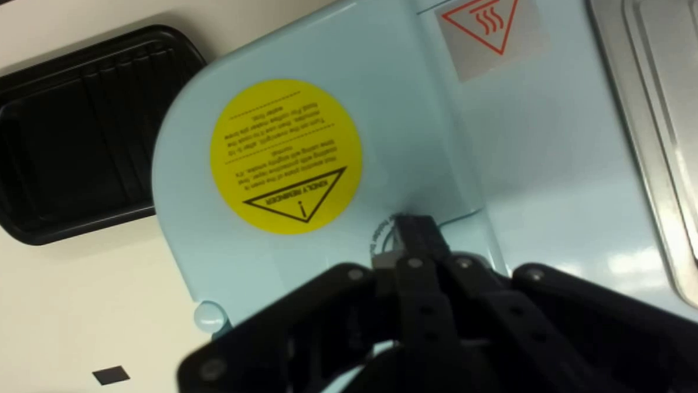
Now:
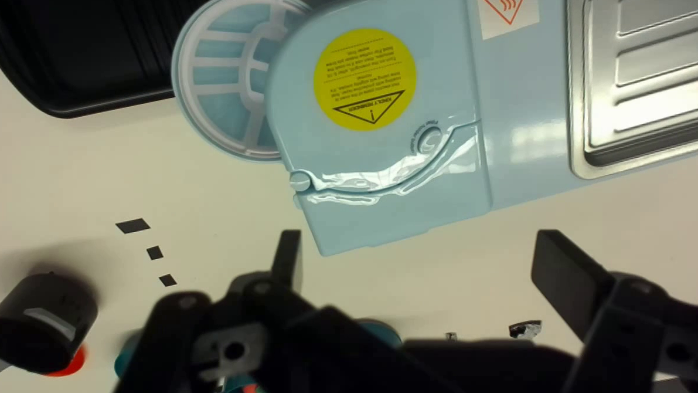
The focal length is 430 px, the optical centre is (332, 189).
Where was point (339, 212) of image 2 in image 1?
hidden
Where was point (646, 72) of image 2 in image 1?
out of view
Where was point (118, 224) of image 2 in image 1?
[95, 373]
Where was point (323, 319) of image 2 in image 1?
on the gripper
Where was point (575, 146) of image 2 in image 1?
[674, 251]
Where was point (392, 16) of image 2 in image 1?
[309, 57]
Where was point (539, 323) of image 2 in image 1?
out of view
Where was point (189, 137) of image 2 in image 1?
[171, 264]
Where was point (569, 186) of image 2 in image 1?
hidden
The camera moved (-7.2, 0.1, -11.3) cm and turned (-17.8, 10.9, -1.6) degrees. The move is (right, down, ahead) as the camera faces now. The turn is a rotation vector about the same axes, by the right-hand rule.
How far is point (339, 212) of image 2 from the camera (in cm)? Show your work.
In image 1: hidden, so can't triangulate
Depth by eye ~ 32.1 cm
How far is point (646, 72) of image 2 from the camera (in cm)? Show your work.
In image 1: out of view, so can't triangulate
Depth by eye ~ 29.0 cm
